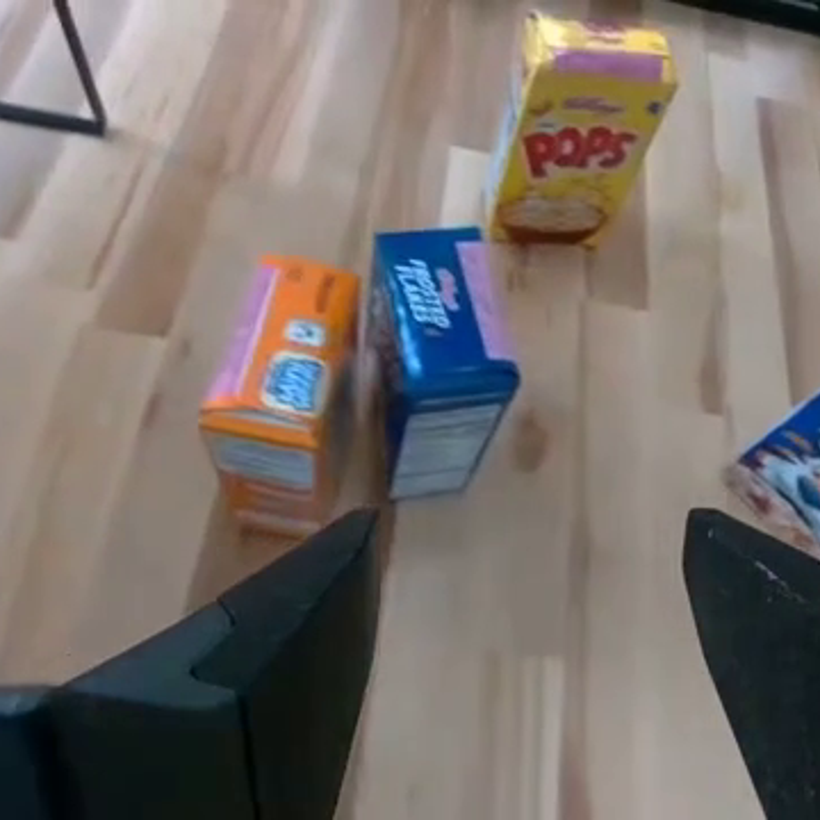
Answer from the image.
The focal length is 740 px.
> Is the yellow cereal box seen at [595, 83] closer to the camera than the orange box seen at [276, 411]? Answer closer if so, farther if not.
Farther.
> Say right or left: where is the yellow cereal box seen at [595, 83] relative to the gripper jaws in the photo?
Right.
> Which direction, right or left, would a robot push the orange box seen at [276, 411] to get it to the yellow cereal box seen at [595, 83]?
Right.
